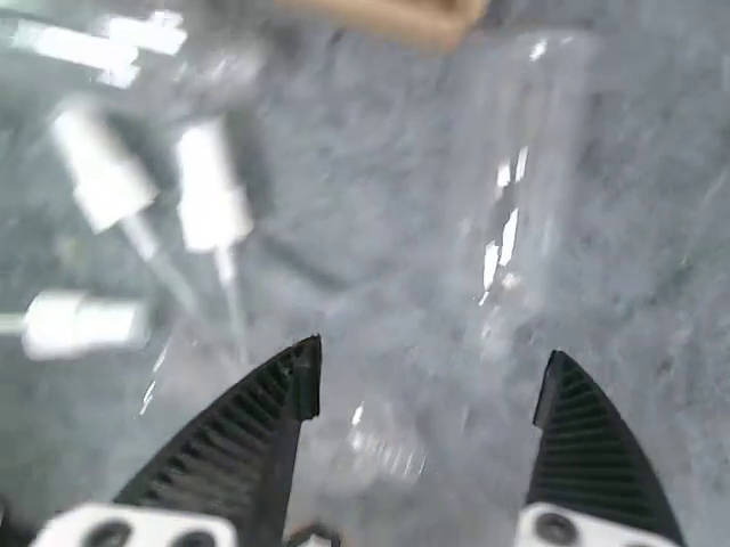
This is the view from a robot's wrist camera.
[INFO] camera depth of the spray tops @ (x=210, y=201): 0.19 metres.
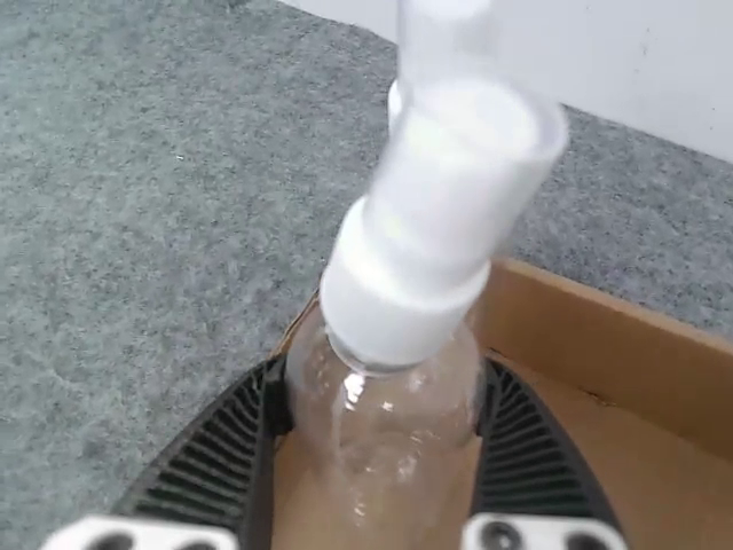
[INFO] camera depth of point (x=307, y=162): 0.31 metres.
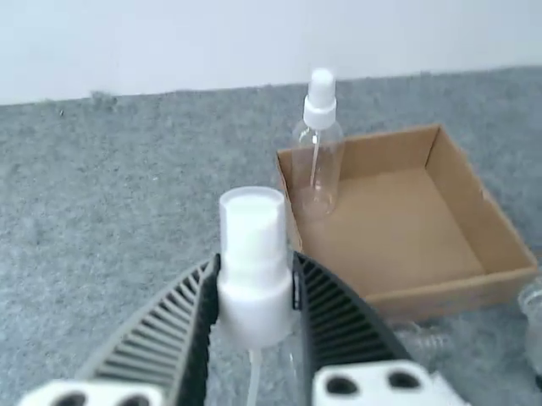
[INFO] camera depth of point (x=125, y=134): 0.50 metres.
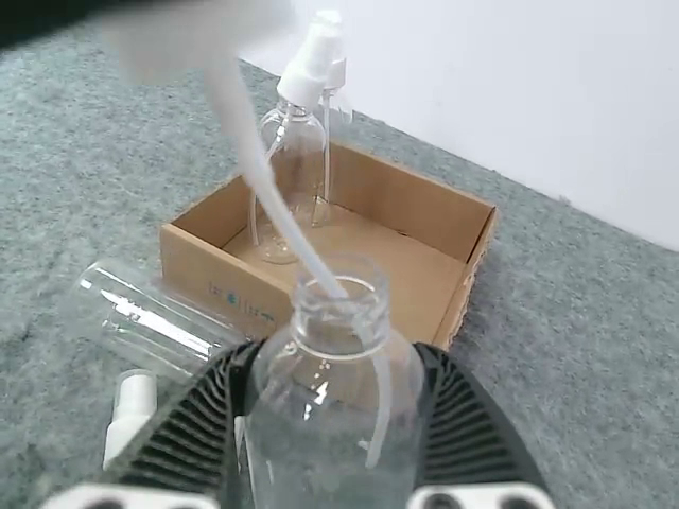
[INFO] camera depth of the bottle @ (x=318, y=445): 0.11 metres.
